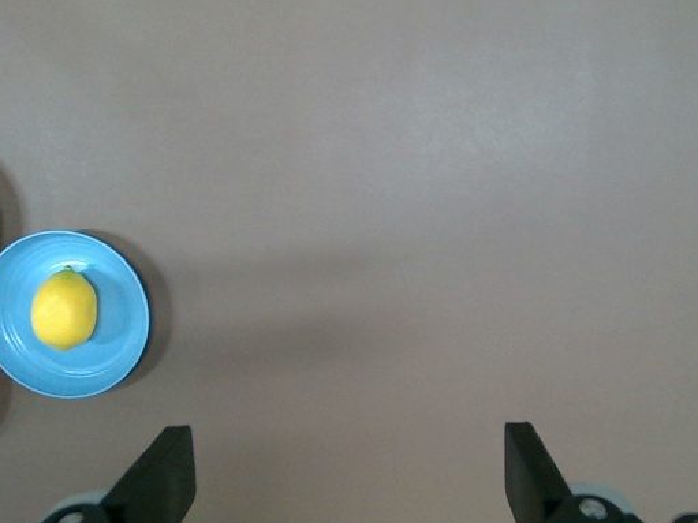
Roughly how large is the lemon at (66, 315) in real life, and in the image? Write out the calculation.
Actual size: about 8.1 cm
Endpoints: (48, 278), (80, 343)
Apparent size = sqrt((80 - 48)^2 + (343 - 278)^2) = 72 px
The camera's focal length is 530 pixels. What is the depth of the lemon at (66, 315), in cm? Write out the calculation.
Depth = focal length * actual size / apparent size = 530 * 8.1 / 72 = 59.6 cm
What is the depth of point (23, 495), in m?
0.66
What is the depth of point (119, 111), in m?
0.60
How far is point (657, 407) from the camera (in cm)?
63.0
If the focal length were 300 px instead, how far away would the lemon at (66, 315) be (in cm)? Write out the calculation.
Depth = focal length * actual size / apparent size = 300 * 8.1 / 72 = 33.8 cm
